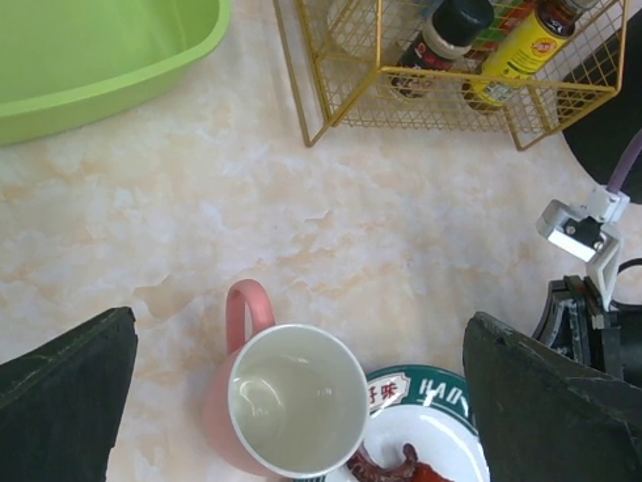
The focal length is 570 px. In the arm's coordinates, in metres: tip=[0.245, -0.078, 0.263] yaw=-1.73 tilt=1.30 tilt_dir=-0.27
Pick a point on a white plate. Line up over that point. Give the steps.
White plate: at (421, 415)
Where the gripper would land: (150, 429)
Gap right in the image ≈ 0.207 m
Gap up in the image ≈ 0.018 m
Image right, in the arm's axes = (cos(yaw), sin(yaw)) = (cos(-1.73), sin(-1.73)) = (-0.159, -0.987)
Image up, in the arm's axes = (-sin(yaw), cos(yaw)) = (0.987, -0.159)
Move = gap right × image right + gap up × image up = 0.207 × (-0.159, -0.987) + 0.018 × (0.987, -0.159) = (-0.015, -0.207) m
Target = tip + move = (0.245, -0.078) + (-0.015, -0.207) = (0.230, -0.285) m
Distance to move = √((-0.015)² + (-0.207)²) = 0.208 m
Lined up before the move (within 0.02 m)? 0.208 ≥ 0.02, so no
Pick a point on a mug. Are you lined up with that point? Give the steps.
Mug: at (286, 404)
Where the gripper would land: (150, 429)
Gap right in the image ≈ 0.084 m
Gap up in the image ≈ 0.018 m
Image right, in the arm's axes = (cos(yaw), sin(yaw)) = (cos(-1.73), sin(-1.73)) = (-0.159, -0.987)
Image up, in the arm's axes = (-sin(yaw), cos(yaw)) = (0.987, -0.159)
Move = gap right × image right + gap up × image up = 0.084 × (-0.159, -0.987) + 0.018 × (0.987, -0.159) = (0.004, -0.086) m
Target = tip + move = (0.245, -0.078) + (0.004, -0.086) = (0.249, -0.164) m
Distance to move = √(0.004² + (-0.086)²) = 0.086 m
Lined up (within 0.02 m)? 0.086 ≥ 0.02, so no
